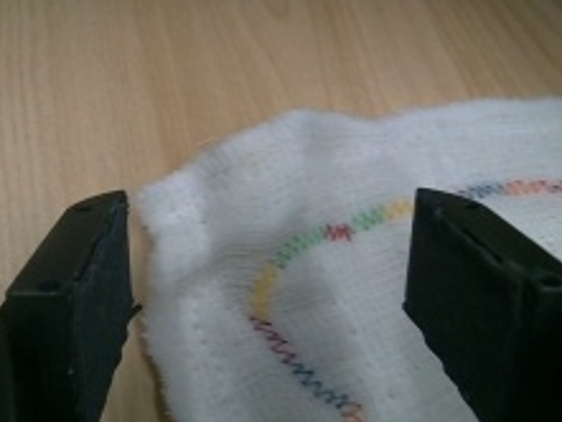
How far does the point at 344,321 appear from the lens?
0.425 ft

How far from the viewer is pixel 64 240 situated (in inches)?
3.03

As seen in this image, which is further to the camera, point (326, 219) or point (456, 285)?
point (326, 219)

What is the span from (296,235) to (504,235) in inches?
2.34

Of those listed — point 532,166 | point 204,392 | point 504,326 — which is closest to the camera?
point 504,326

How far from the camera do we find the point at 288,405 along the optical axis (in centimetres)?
11.9

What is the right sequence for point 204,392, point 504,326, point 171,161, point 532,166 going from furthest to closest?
point 532,166 → point 171,161 → point 204,392 → point 504,326

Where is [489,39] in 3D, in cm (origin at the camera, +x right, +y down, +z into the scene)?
(6.5, -5.4, 17.8)

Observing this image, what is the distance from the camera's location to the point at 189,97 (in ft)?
0.481

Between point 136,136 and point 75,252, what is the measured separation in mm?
70

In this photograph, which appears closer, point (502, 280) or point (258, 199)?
point (502, 280)

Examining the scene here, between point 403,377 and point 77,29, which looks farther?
point 77,29

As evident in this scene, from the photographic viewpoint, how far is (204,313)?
0.123 metres

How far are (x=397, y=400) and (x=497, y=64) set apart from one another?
10.7cm

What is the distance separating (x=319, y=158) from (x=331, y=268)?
30mm

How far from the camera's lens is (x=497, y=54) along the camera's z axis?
17.6 cm

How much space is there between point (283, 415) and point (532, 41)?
0.140 m

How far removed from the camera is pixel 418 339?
131 mm

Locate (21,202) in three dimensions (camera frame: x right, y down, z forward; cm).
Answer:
(-6.1, -0.2, 12.4)

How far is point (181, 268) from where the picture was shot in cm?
12.6

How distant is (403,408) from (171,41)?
11.1 cm

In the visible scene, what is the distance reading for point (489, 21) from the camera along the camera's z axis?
0.182 meters

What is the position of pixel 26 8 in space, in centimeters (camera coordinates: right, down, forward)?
(-7.2, -5.8, 14.8)
